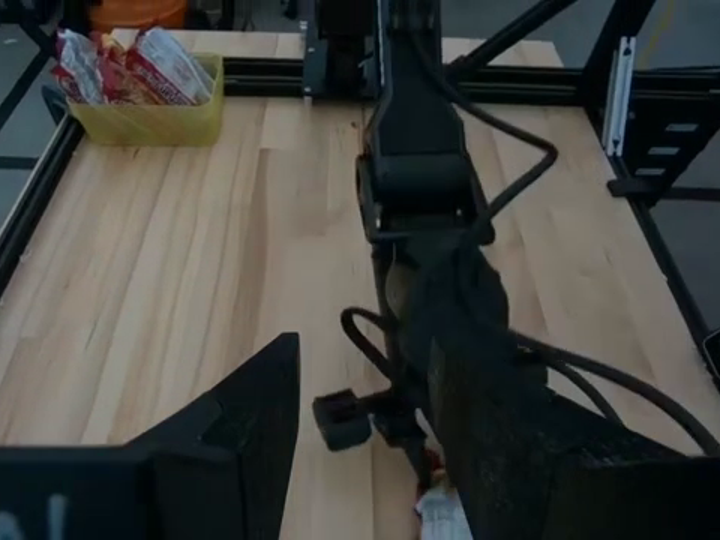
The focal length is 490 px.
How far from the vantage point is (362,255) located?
0.553 metres

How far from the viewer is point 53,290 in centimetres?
48.9

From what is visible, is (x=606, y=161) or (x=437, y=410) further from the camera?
(x=606, y=161)

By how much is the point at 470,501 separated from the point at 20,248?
58.9 centimetres

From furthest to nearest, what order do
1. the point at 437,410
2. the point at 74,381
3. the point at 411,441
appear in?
the point at 74,381
the point at 411,441
the point at 437,410

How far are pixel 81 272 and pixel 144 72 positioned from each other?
258 millimetres

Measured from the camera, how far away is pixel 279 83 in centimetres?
72.4

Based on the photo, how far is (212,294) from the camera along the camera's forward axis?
19.79 inches

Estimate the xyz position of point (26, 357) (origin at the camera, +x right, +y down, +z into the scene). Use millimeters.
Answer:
(-319, 84, 440)

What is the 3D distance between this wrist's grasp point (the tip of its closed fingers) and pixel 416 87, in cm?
25.7

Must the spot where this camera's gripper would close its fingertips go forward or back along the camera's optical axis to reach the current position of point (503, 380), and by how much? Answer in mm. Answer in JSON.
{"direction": "back", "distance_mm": 27}

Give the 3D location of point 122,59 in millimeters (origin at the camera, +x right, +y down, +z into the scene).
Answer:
(-290, -256, 571)

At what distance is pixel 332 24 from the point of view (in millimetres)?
635

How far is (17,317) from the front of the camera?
0.465 m

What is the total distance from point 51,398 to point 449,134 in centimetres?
40.6

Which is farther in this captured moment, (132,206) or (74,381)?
(132,206)

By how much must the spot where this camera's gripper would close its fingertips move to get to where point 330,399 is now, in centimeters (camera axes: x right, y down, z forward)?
(-2.6, 7.8, 25.8)

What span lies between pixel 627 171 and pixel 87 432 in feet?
2.320

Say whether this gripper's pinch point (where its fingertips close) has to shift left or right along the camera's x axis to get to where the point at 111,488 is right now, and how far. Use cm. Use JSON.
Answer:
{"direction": "left", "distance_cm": 2.1}

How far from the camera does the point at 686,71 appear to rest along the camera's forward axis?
31.78 inches

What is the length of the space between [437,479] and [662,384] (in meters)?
0.254

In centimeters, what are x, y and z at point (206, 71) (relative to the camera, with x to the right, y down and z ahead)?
(-21.3, -27.5, 65.9)

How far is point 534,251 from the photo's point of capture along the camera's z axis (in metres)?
0.577

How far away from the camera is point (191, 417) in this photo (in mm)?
65

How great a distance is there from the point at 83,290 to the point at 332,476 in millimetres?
321

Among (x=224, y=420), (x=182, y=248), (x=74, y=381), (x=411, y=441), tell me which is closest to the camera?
(x=224, y=420)

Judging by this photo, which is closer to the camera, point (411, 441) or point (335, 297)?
point (411, 441)
